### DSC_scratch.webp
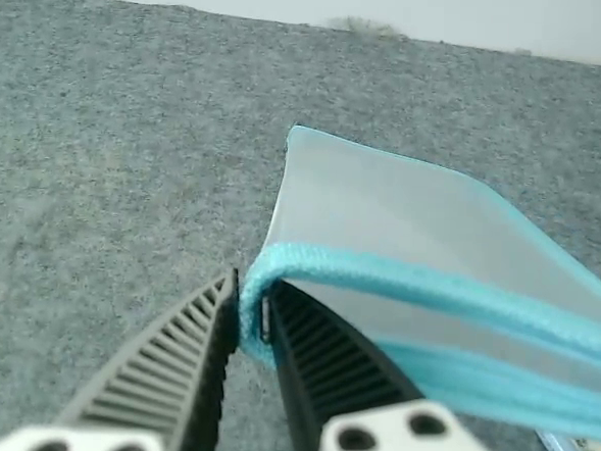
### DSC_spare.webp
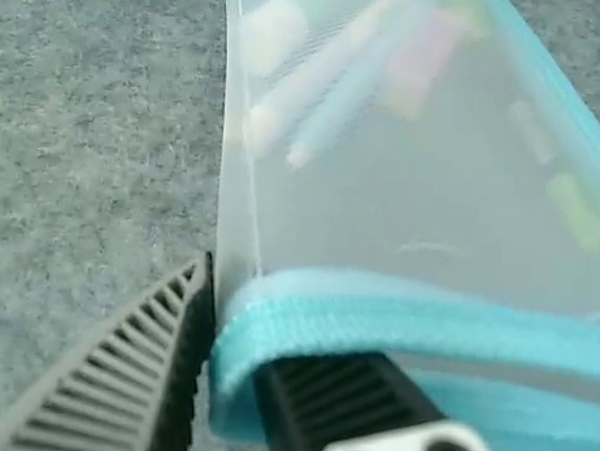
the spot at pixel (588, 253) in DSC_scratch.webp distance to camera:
0.305 m.
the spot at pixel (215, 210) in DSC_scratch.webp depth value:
0.299 m.
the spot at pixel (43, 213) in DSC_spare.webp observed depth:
0.217 m.
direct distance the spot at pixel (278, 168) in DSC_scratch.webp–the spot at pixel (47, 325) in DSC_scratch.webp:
0.173 m.
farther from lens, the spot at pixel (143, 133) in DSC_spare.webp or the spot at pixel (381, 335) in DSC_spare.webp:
The spot at pixel (143, 133) in DSC_spare.webp.
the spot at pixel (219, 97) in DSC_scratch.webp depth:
0.377 m.
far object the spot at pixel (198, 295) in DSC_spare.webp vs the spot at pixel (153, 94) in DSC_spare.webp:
The spot at pixel (153, 94) in DSC_spare.webp.
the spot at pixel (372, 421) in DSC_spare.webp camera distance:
0.085 m.
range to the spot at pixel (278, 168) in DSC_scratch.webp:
0.328 m.
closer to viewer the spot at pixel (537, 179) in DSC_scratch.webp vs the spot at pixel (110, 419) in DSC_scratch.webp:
The spot at pixel (110, 419) in DSC_scratch.webp.
